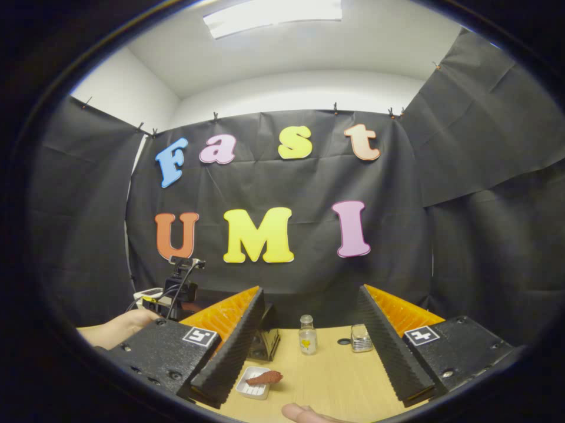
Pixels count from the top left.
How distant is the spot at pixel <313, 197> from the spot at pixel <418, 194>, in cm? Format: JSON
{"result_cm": 57.9}
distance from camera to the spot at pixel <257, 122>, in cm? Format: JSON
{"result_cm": 107.9}
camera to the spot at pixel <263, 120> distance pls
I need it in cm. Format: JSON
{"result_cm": 108.5}
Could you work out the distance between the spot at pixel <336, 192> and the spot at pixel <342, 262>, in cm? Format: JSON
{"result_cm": 39.6}
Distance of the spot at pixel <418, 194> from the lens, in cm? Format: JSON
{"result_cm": 82.3}
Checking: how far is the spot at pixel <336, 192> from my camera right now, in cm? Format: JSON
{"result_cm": 92.2}
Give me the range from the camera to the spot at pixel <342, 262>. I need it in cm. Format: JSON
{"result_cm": 83.0}
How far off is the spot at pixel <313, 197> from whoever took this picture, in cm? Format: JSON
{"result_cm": 93.5}
